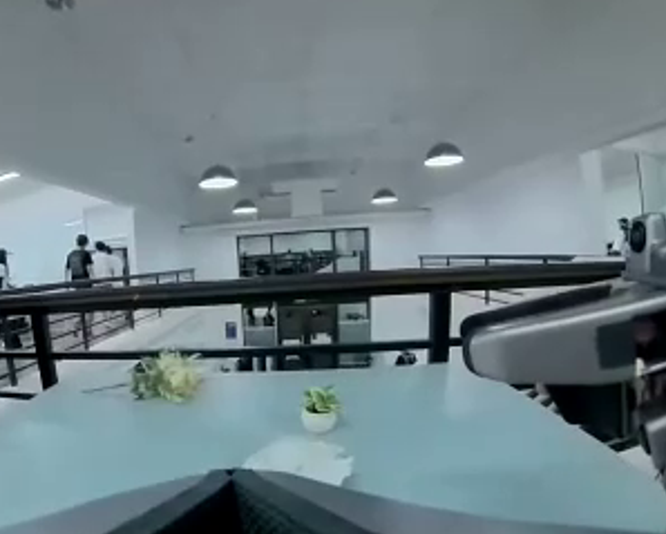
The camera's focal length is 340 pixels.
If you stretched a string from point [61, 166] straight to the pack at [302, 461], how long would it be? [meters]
3.83 meters
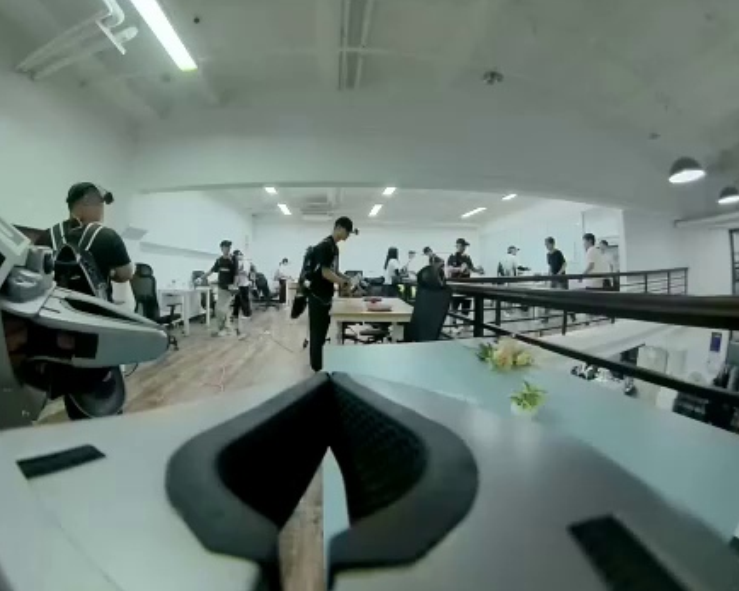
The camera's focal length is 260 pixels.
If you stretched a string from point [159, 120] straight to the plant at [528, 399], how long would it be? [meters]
4.30 meters
